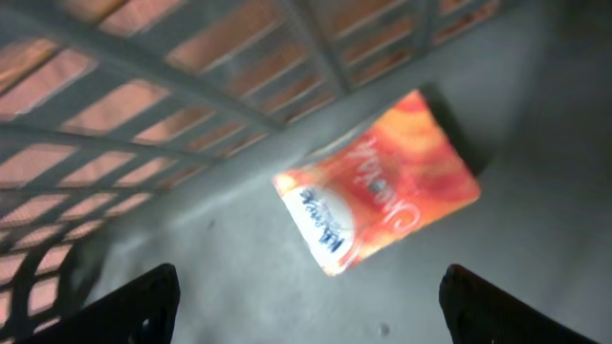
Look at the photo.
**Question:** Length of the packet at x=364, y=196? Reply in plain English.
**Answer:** Roughly 7.2 cm.

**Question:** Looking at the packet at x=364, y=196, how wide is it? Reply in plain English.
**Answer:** 4.5 cm, roughly.

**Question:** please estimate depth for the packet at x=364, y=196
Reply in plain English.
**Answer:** It's about 13.1 cm away.

